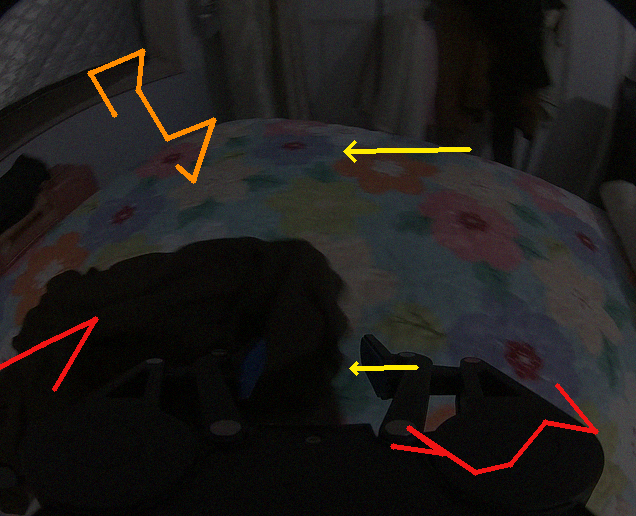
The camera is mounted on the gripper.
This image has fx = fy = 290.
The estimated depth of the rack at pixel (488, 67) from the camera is 550 mm.
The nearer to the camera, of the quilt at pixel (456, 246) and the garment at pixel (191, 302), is the garment.
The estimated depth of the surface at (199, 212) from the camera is 395 mm.
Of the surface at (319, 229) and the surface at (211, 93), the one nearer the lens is the surface at (319, 229).
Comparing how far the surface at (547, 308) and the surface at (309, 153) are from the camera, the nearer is the surface at (547, 308).
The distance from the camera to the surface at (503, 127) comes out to 638 mm.
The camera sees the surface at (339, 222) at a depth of 370 mm.
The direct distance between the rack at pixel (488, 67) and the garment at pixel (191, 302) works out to 895 mm.
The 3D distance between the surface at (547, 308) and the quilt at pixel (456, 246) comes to 135 mm.
